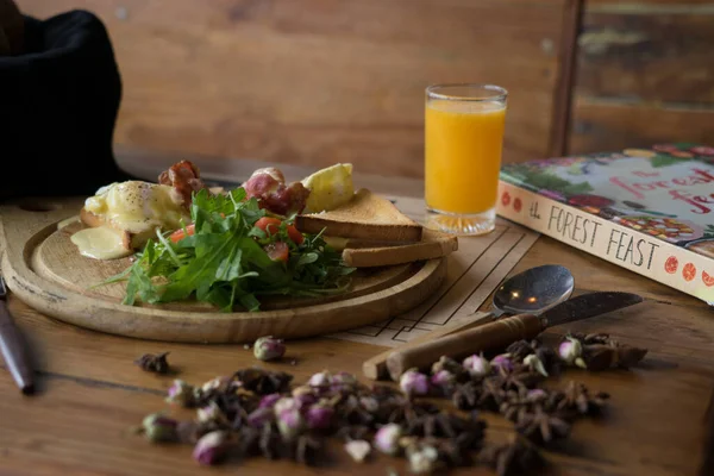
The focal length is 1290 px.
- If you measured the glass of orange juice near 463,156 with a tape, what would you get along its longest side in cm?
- 11.0 centimeters
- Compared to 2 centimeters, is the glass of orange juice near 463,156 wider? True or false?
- True
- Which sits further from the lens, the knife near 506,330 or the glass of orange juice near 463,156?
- The glass of orange juice
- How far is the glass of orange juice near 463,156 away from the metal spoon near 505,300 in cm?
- 17.7 centimeters
